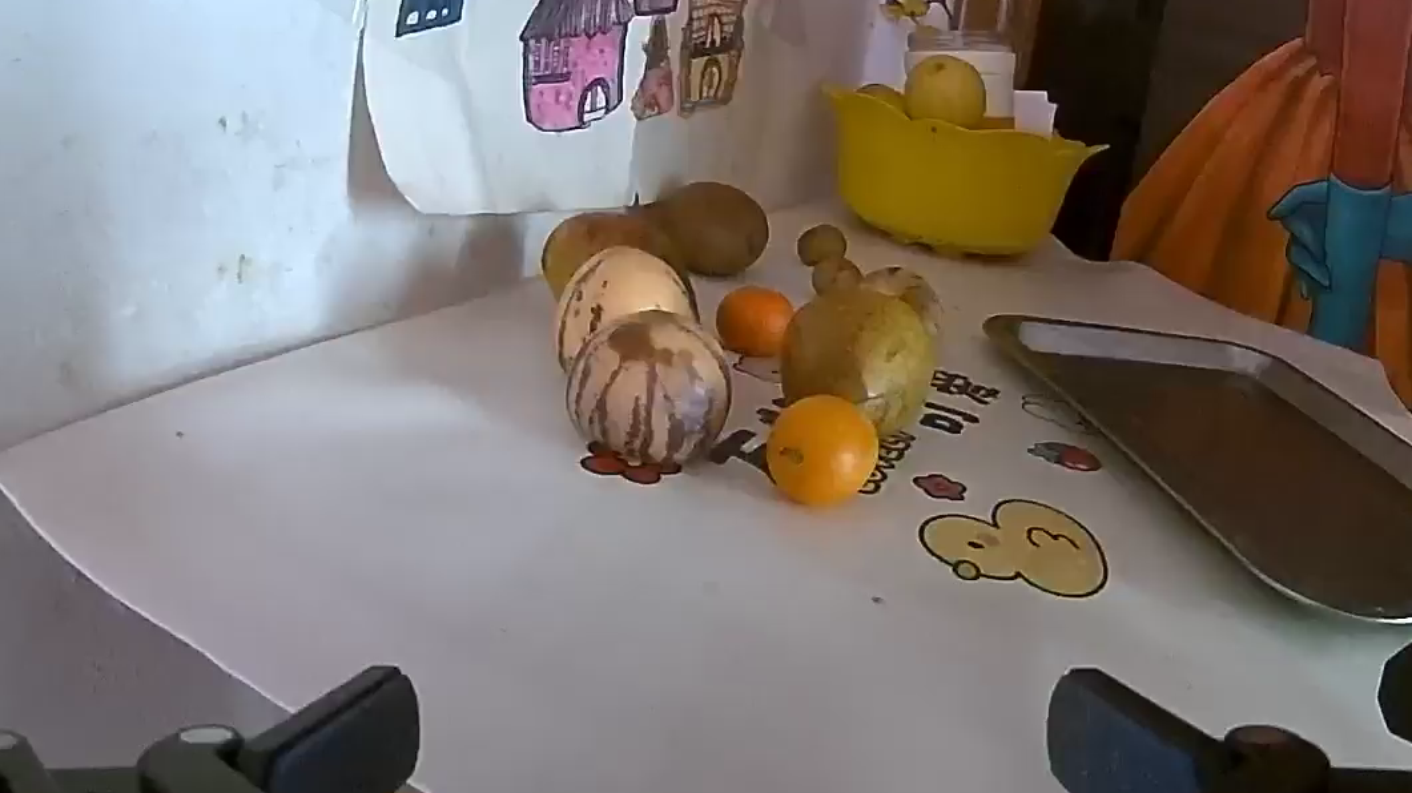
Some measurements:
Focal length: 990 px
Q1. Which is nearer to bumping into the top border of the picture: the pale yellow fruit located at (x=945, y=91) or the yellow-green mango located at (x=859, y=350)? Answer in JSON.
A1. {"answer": "the pale yellow fruit"}

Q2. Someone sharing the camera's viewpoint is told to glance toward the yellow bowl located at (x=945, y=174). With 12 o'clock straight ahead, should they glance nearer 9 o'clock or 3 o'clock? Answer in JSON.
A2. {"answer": "3 o'clock"}

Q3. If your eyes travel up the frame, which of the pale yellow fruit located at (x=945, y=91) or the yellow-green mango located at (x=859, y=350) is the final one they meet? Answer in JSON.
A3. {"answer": "the pale yellow fruit"}

